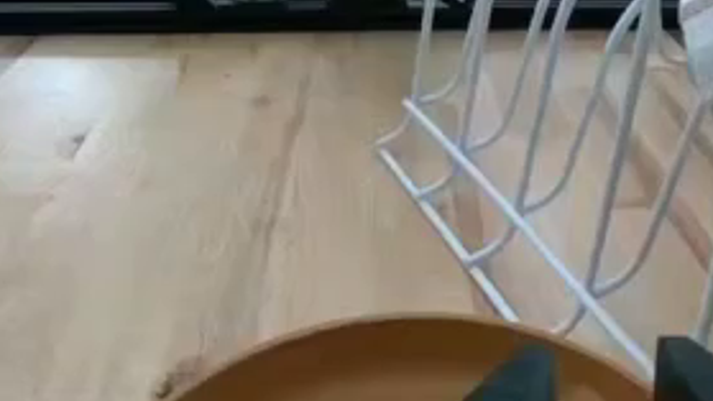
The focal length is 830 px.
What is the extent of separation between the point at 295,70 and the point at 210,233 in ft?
0.796

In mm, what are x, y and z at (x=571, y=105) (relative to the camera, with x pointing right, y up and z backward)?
(154, 68, -585)

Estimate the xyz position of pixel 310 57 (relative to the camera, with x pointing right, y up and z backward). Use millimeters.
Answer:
(-33, 113, -687)

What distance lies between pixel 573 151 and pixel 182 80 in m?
0.304

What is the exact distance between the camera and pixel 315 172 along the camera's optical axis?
1.679 feet

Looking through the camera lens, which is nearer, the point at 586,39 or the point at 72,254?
the point at 72,254

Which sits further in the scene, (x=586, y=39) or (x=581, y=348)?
(x=586, y=39)

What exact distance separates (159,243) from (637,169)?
10.89 inches

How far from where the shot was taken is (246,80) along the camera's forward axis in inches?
25.57

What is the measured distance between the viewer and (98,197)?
0.494 m

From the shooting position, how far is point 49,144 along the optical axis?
0.558m

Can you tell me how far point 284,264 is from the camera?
0.422m

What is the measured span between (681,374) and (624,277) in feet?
1.043

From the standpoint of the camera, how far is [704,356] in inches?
3.58

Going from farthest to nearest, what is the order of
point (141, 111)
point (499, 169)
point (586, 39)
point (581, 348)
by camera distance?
1. point (586, 39)
2. point (141, 111)
3. point (499, 169)
4. point (581, 348)

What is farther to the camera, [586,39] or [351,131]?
[586,39]

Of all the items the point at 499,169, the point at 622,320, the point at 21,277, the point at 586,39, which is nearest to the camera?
the point at 622,320

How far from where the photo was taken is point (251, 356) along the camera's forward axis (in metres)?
0.258

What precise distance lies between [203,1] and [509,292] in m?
0.463

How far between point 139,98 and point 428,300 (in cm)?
31.9

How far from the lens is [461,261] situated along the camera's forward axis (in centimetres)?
41.3

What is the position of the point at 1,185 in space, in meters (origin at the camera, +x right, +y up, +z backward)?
(-0.194, 0.007, -0.511)

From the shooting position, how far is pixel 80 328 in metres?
0.387
